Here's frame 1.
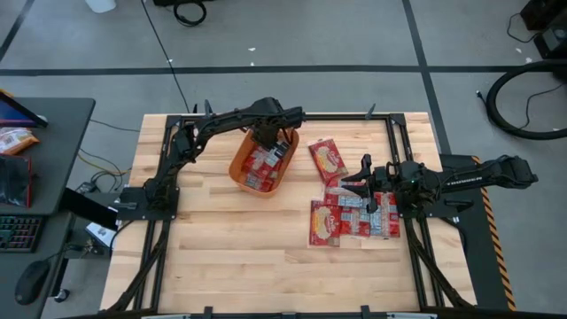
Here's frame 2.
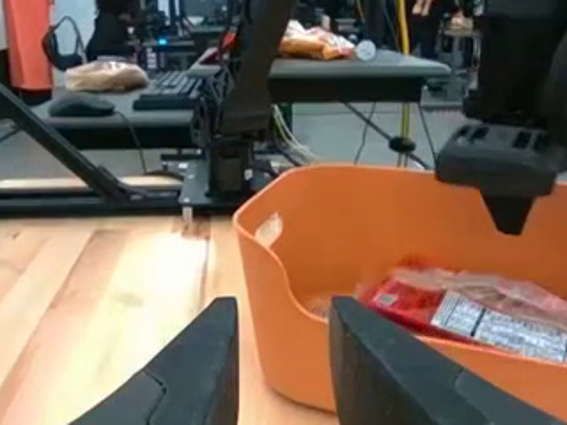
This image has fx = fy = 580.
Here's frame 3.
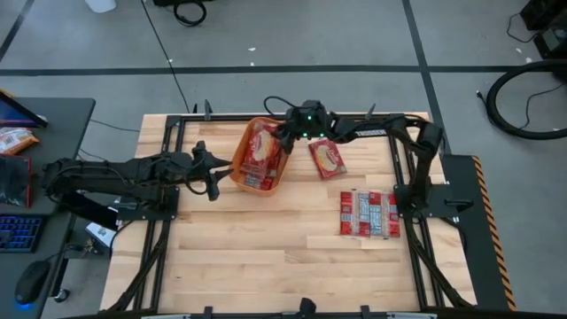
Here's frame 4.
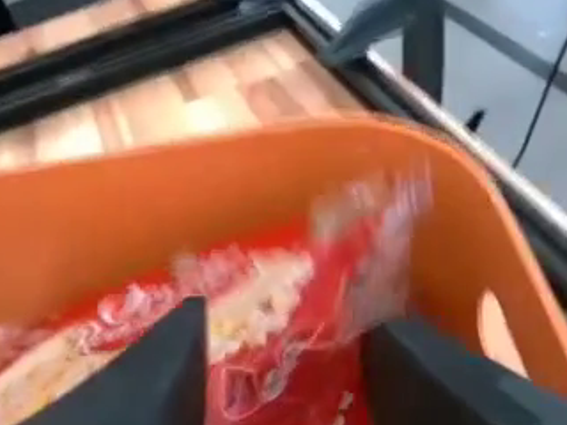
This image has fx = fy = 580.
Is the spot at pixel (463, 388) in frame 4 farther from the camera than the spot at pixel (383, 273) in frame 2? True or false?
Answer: False
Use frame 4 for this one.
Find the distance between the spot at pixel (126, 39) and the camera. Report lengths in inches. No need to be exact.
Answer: About 19 in
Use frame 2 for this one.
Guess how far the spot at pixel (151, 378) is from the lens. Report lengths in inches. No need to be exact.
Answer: About 3 in
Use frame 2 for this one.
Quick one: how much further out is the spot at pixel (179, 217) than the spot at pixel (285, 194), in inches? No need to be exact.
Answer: About 10 in
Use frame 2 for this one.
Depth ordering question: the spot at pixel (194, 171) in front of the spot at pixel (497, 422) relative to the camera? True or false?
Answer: False
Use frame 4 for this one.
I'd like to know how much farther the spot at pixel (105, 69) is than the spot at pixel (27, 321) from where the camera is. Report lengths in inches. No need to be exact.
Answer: About 8 in
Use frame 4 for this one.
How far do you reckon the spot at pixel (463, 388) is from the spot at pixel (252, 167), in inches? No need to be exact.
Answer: About 6 in
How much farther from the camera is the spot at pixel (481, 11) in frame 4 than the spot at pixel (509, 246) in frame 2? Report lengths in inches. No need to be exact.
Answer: 63 in
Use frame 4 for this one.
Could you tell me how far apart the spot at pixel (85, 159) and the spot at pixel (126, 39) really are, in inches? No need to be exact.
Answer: About 13 in
